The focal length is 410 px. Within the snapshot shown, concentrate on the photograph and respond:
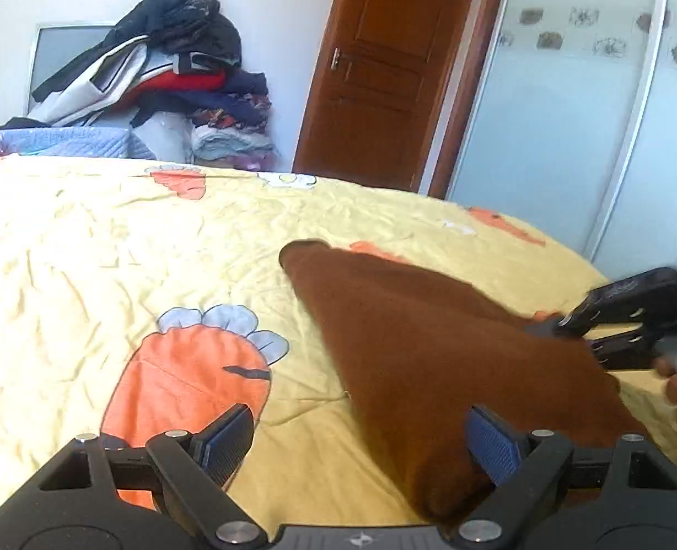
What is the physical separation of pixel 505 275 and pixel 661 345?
272mm

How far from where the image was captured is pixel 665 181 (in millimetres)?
696

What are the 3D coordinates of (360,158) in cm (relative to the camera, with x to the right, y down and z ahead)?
(13.6, -76.0, 260.9)

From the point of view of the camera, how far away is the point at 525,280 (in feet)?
1.66

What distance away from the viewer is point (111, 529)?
5.2cm

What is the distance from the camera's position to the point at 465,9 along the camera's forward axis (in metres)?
2.27

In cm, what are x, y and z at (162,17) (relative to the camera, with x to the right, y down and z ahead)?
(-84.3, -124.6, 155.6)

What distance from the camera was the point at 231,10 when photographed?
194.6 cm

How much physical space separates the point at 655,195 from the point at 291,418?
94.2 centimetres

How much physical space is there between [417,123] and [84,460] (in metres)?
2.82

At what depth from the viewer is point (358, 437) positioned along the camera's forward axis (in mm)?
217

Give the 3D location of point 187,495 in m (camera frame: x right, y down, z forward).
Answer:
(-0.030, 0.041, 0.067)

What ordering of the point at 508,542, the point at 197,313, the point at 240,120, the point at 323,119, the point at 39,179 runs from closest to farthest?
1. the point at 508,542
2. the point at 197,313
3. the point at 39,179
4. the point at 240,120
5. the point at 323,119

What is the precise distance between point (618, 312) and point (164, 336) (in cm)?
32.8

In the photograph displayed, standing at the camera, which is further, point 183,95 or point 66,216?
point 183,95

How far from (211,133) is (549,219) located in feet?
5.06

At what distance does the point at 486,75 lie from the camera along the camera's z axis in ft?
4.56

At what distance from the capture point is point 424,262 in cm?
48.5

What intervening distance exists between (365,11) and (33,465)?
2.65 meters

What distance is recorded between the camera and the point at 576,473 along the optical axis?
7.7 cm

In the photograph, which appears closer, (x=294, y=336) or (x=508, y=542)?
(x=508, y=542)

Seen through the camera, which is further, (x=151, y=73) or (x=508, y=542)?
(x=151, y=73)

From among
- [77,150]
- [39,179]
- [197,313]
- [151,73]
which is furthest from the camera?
[151,73]
